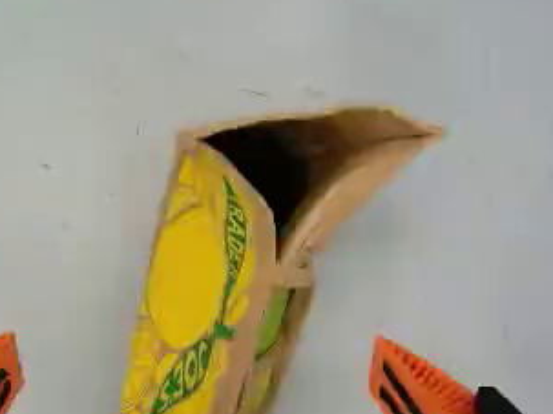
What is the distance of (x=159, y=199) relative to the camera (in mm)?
634

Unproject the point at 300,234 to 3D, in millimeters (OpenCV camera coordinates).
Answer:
(17, 23, 369)

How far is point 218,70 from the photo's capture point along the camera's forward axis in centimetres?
66.7

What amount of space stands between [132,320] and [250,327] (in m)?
0.313

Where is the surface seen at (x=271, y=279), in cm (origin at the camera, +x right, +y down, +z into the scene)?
(-0.6, 6.0, 36.1)

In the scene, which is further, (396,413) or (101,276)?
(101,276)

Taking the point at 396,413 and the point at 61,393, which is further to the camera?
the point at 61,393

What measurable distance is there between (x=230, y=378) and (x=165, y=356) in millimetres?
169

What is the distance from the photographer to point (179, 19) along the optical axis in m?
0.665

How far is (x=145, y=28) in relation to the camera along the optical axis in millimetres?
655

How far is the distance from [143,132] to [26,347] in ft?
1.190

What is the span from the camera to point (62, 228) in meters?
0.603

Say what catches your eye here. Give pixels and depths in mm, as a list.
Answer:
- bag [198, 329]: 469 mm

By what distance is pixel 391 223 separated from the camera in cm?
70.1

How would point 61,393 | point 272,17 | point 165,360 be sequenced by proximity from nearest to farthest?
1. point 165,360
2. point 61,393
3. point 272,17

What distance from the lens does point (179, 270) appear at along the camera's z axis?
521mm

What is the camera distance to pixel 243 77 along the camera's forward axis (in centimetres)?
67.2

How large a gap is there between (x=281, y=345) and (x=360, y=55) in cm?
43.5
